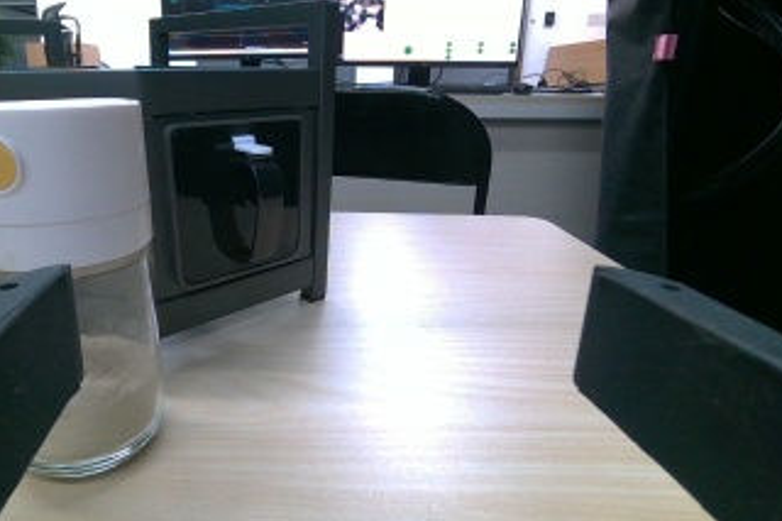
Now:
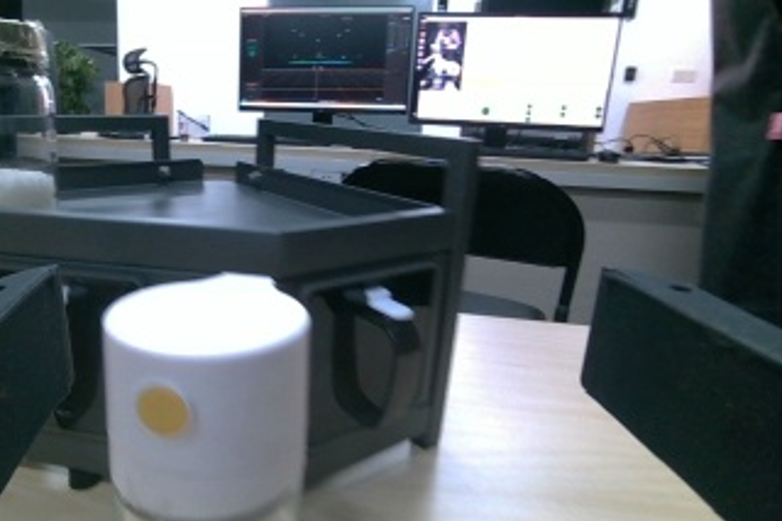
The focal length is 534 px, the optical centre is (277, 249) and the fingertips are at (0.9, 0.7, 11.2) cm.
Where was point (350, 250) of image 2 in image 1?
[212, 95]
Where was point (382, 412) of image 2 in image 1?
[253, 245]
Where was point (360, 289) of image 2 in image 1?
[227, 137]
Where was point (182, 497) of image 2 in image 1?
[23, 248]
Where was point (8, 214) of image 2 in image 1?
out of view
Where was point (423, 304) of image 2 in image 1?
[293, 158]
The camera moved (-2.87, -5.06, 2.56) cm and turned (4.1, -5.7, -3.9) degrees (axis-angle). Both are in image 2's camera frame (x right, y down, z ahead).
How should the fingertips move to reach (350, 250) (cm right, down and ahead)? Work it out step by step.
Same point in image 1: (212, 95)
Lens distortion: small
With the camera's turn undone = (212, 95) rotated by (-4.1, 5.7, 3.9) degrees = (275, 134)
Disparity in y = 134 − 250 = -116 px
Pixels from centre = 134 − 249 = -115 px
Depth = (focal length × move down − pixels from centre × move ahead) ÷ disparity = (534 × (-5.06) − (-115) × 2.56) ÷ (-116) = (-2702.04 − (-294.4)) ÷ (-116) = -2407.64 ÷ (-116) = 20.8 cm
Right of the camera = (x − centre x) × depth ÷ focal length = (350 − 277) × 20.8 ÷ 534 = 2.8 cm
Down from the camera = (y − centre y) × depth ÷ focal length = (250 − 249) × 20.8 ÷ 534 = 0.0 cm
Offset = (right, down, depth) − fingertips = (2.8, 0.0, 20.8) − (0.9, 0.7, 11.2) = (1.9, -0.7, 9.6) cm
Between the fingers? no
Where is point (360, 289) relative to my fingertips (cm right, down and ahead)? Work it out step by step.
Same point in image 1: (227, 137)
Lens distortion: small
With the camera's turn undone = (227, 137) rotated by (-4.1, 5.7, 3.9) degrees = (287, 175)
Disparity in y = 175 − 289 = -114 px
Pixels from centre = 175 − 249 = -74 px
Depth = (focal length × move down − pixels from centre × move ahead) ÷ disparity = (534 × (-5.06) − (-74) × 2.56) ÷ (-114) = (-2702.04 − (-189.44)) ÷ (-114) = -2512.6 ÷ (-114) = 22.0 cm
Right of the camera = (x − centre x) × depth ÷ focal length = (360 − 277) × 22.0 ÷ 534 = 3.4 cm
Down from the camera = (y − centre y) × depth ÷ focal length = (289 − 249) × 22.0 ÷ 534 = 1.6 cm
Offset = (right, down, depth) − fingertips = (3.4, 1.6, 22.0) − (0.9, 0.7, 11.2) = (2.5, 0.9, 10.8) cm
Between the fingers? no
